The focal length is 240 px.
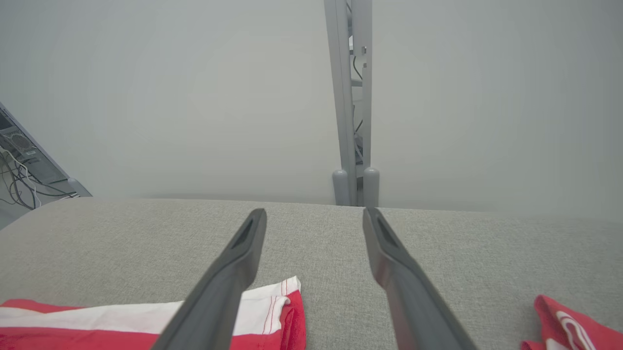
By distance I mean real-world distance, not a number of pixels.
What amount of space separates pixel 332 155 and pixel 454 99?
25.5 centimetres

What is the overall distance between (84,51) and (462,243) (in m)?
0.80

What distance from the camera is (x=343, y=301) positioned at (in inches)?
8.32

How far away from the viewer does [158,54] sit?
0.49 m

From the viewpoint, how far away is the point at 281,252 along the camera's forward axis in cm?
27.0

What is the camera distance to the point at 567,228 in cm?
23.5

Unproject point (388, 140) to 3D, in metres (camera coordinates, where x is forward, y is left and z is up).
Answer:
(0.509, -0.166, 0.114)

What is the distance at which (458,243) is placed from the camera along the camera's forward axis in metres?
0.24

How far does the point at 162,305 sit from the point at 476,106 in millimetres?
549

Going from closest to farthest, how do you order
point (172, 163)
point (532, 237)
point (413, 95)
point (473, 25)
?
point (532, 237)
point (473, 25)
point (413, 95)
point (172, 163)

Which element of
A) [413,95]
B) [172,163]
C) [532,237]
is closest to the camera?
[532,237]

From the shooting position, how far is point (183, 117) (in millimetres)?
570

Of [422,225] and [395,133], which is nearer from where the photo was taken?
[422,225]

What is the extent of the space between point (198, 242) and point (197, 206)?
3.93 inches

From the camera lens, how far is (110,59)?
51.2cm

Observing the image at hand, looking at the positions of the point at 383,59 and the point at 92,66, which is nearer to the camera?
the point at 383,59

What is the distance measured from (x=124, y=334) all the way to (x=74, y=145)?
810mm

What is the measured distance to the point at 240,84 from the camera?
0.49 meters

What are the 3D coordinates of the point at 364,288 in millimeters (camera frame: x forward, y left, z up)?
(217, -49, -86)

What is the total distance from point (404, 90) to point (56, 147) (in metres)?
1.01

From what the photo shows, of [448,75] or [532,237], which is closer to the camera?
[532,237]

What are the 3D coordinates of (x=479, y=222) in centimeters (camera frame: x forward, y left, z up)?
(26.3, -18.7, -3.2)

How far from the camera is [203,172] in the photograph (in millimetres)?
665
